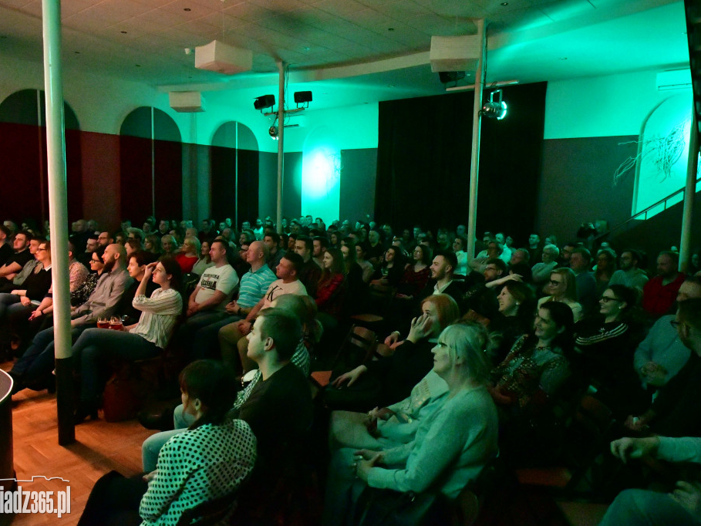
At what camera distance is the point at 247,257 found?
4.34 metres

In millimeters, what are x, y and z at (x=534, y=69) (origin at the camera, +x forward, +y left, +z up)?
(9658, -3479, 3650)

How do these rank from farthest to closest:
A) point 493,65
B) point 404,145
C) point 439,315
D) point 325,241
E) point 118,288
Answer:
point 404,145
point 493,65
point 325,241
point 118,288
point 439,315

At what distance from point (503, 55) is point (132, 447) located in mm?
8073

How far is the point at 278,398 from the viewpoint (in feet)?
6.20

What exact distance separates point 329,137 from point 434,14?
315 inches

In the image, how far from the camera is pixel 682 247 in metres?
5.72

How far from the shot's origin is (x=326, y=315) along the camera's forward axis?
13.4 feet

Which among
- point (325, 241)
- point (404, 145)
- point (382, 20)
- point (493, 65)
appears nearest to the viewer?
point (325, 241)

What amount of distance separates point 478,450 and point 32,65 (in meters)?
11.4

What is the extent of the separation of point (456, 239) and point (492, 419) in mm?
6435

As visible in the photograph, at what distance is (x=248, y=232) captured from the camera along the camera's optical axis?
782 centimetres

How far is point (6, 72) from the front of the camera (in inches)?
374

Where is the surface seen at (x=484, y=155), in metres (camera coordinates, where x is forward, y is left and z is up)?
(12.03, -3.16, 2.54)

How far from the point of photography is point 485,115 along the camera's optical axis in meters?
6.73

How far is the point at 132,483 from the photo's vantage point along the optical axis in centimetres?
179

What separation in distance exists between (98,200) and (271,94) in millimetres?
4519

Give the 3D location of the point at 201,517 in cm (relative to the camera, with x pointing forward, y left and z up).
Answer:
(147, 43, -74)

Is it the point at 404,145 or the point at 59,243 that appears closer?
the point at 59,243

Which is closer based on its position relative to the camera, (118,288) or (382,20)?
(118,288)

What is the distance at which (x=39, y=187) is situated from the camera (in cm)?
1012

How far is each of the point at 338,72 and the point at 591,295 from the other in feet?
22.5

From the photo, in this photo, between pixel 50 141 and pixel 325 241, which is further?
pixel 325 241
